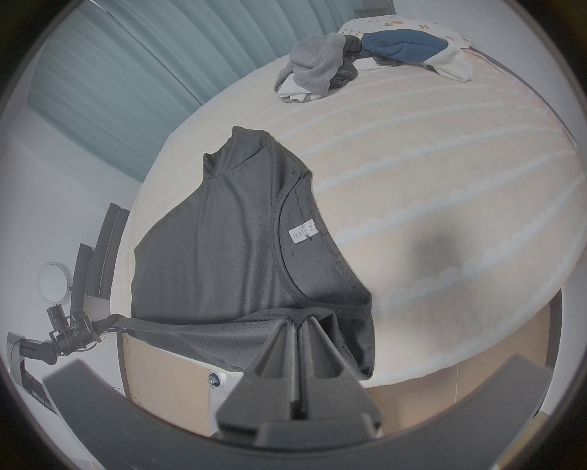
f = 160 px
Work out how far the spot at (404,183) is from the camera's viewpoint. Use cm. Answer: ~15.9 centimetres
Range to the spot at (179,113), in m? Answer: ~1.082 metres
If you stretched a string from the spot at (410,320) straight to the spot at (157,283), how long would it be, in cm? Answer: ~46.1 centimetres
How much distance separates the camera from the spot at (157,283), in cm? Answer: ~29.0 centimetres
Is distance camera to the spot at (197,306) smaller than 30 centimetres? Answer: yes
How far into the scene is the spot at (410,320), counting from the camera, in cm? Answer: ~11.5 centimetres
